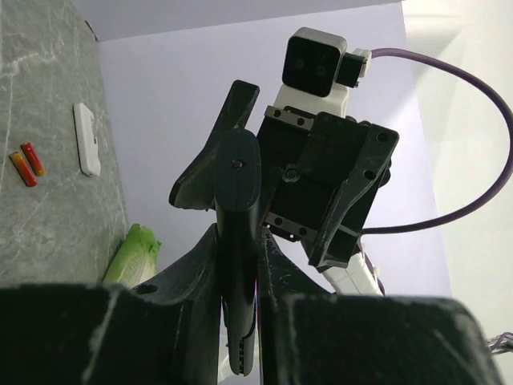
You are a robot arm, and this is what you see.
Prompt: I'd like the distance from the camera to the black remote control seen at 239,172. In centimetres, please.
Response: 10 cm, roughly.

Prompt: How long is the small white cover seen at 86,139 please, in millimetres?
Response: Probably 136 mm.

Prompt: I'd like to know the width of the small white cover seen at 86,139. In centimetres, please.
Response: It's about 3 cm across.

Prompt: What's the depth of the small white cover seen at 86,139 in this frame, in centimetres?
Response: It's 55 cm away.

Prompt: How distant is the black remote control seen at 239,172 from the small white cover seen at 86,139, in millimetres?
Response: I get 549 mm.

